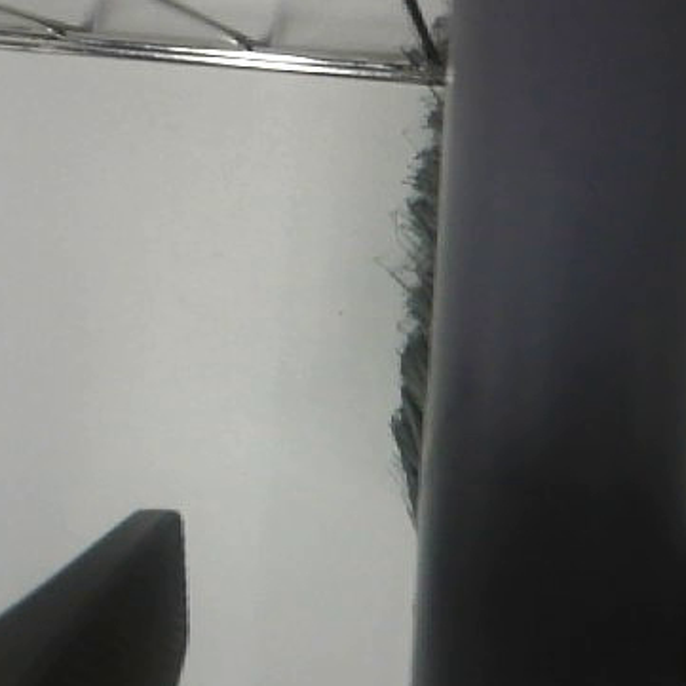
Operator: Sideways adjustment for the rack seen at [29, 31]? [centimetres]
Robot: left 8.3 cm
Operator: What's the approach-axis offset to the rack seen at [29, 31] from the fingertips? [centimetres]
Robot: 11.1 cm
